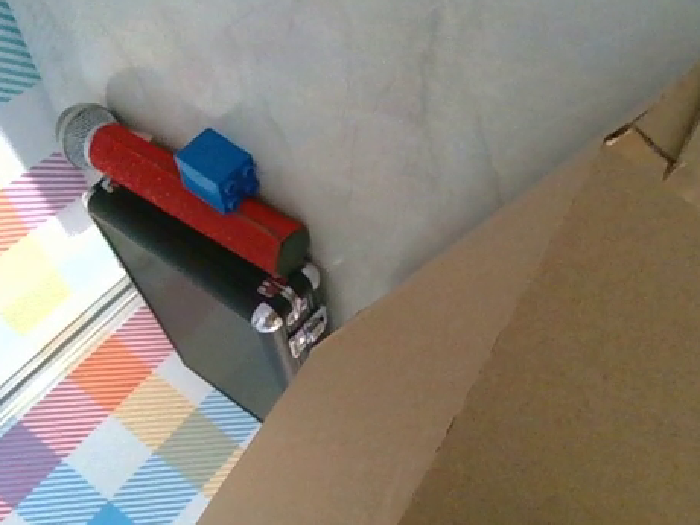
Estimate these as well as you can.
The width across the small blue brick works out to 2 inches.
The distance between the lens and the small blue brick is 15 inches.
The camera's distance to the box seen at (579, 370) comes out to 5 inches.
